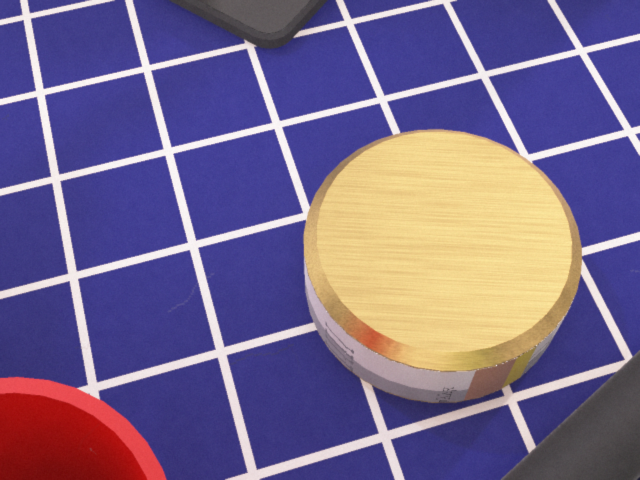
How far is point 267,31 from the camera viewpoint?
13.39 inches

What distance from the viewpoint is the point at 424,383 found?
0.255m

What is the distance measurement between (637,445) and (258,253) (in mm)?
135

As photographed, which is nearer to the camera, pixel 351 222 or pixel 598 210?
pixel 351 222

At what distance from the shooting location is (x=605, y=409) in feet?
0.810

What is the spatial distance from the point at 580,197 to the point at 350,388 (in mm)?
110

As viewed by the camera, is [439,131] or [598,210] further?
[598,210]

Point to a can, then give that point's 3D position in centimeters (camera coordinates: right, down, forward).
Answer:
[439,264], at (3.5, 0.7, 25.8)

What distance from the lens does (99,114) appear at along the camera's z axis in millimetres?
331

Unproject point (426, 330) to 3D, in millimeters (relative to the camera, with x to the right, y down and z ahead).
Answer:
(30, 26, 247)

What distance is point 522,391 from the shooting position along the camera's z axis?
274 mm

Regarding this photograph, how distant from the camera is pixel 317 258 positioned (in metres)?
0.260

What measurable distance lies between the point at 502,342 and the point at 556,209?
49mm

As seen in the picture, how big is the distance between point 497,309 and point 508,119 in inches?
4.09

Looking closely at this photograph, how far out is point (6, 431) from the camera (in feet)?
0.562

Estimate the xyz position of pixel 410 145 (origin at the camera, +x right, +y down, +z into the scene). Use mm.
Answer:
(29, -30, 279)

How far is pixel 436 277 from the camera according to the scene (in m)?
0.255

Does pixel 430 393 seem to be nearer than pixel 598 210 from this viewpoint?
Yes
